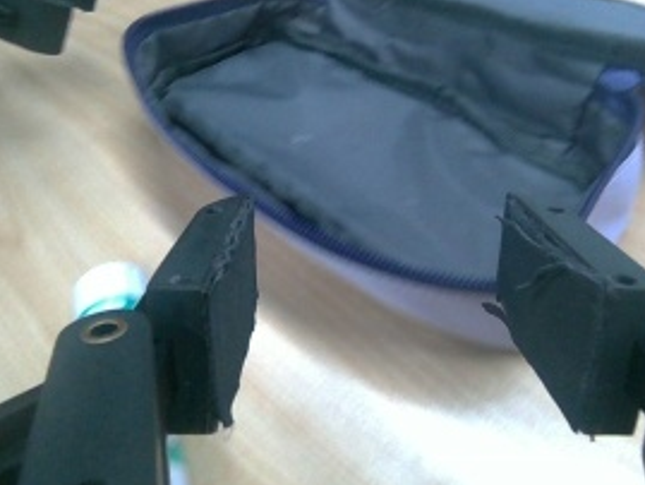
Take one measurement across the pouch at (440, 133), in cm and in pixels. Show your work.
True size ≈ 21.9 cm
Edge pixels: (127, 29), (632, 197)
Size in the image = √((632 − 127)² + (197 − 29)²) = 532 px
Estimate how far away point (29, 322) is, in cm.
19.4
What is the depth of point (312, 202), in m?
0.206
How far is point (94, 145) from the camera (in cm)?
26.1
